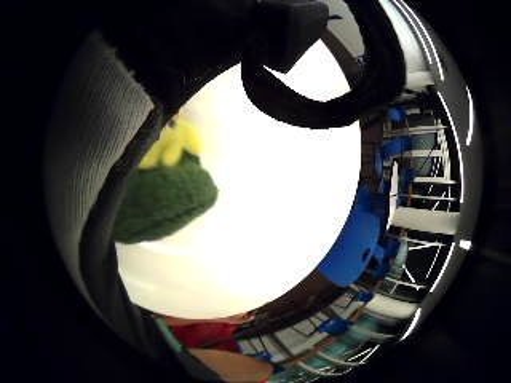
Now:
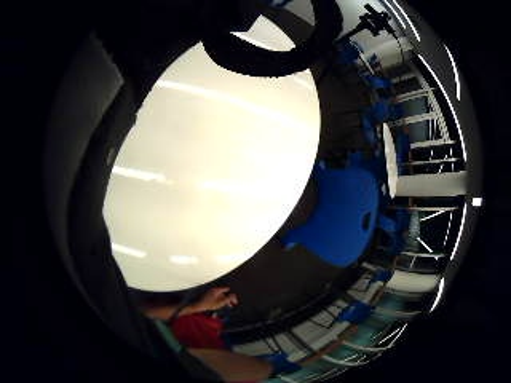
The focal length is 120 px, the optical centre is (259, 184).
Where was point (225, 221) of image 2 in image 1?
[293, 269]
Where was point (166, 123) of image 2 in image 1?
[273, 202]
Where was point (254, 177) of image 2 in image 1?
[316, 239]
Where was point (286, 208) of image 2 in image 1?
[324, 254]
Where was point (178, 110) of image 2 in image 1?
[283, 189]
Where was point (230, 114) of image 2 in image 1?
[317, 193]
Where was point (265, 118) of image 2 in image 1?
[333, 194]
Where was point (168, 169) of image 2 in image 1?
[269, 243]
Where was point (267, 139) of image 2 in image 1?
[330, 211]
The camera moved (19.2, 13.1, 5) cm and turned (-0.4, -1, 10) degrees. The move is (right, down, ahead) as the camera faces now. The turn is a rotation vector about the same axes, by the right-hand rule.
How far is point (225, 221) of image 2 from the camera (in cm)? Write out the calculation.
In image 1: (293, 269)
Lens distortion: too large to triangulate
Depth: about 21.5 cm
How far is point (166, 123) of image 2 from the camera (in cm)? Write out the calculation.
In image 1: (273, 202)
Lens distortion: too large to triangulate
Depth: about 16.0 cm
